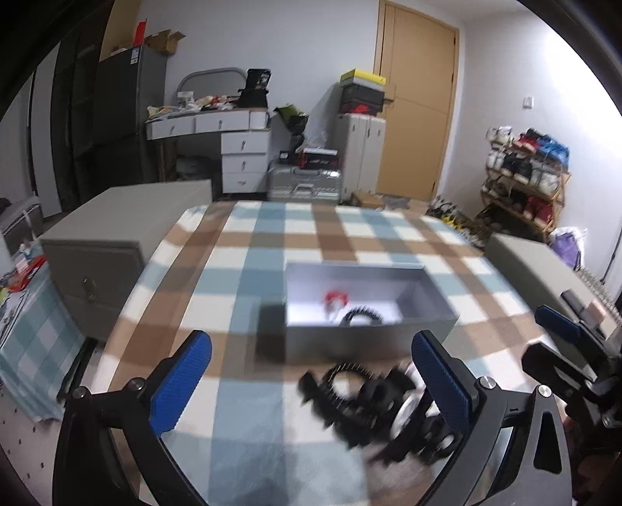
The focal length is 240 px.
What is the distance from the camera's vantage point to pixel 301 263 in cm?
27.0

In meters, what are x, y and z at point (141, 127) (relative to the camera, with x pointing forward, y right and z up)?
(1.245, -1.287, 1.047)

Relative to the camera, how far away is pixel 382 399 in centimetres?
17.1

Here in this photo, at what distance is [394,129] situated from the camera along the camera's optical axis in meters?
1.891

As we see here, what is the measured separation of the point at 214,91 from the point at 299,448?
7.270 ft

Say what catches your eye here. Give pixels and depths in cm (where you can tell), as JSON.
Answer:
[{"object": "black beaded bracelet", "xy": [363, 311]}, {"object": "shoe rack", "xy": [523, 187]}, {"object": "grey open box", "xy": [369, 338], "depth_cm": 21.0}]

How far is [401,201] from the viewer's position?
2.182m

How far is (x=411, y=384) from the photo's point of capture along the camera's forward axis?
0.578 ft

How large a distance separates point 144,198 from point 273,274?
1.369 feet

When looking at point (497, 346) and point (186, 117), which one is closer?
point (497, 346)

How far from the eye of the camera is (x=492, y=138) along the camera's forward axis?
1.148 metres

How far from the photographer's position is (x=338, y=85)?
1.626 metres

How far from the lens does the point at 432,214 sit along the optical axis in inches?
70.08

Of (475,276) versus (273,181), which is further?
(273,181)

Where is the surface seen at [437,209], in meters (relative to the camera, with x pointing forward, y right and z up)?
(1.825, 1.083, 0.483)

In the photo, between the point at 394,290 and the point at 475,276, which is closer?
the point at 394,290

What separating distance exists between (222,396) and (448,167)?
2702 millimetres

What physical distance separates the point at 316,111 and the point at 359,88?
1.669 ft
